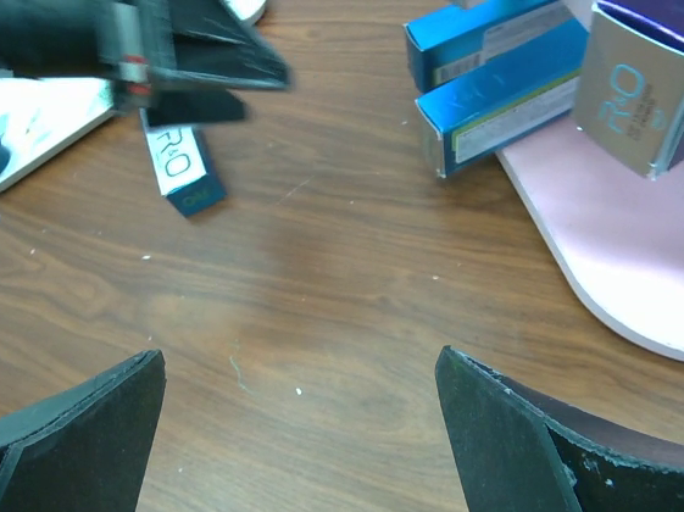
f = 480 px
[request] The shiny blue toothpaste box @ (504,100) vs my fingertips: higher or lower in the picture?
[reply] higher
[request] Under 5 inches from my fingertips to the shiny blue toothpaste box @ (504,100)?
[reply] nope
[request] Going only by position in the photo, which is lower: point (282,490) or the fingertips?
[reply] point (282,490)
